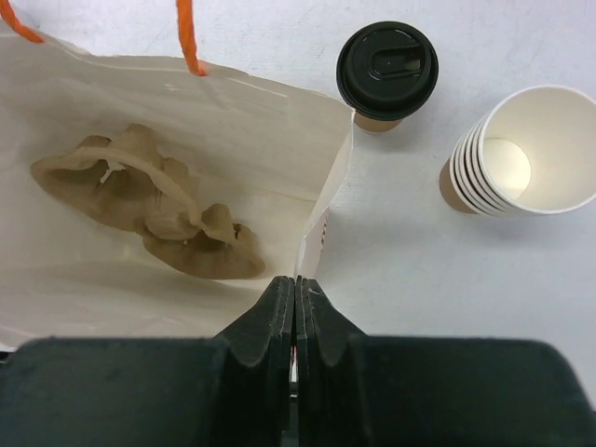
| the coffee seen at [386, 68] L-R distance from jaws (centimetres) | 8.1 to the right |
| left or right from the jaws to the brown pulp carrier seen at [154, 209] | left |
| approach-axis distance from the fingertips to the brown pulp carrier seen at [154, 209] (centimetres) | 11.8 |
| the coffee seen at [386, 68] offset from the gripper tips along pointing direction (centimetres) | 22.0 |
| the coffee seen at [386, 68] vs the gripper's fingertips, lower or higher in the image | higher |
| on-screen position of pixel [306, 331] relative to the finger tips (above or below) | below |
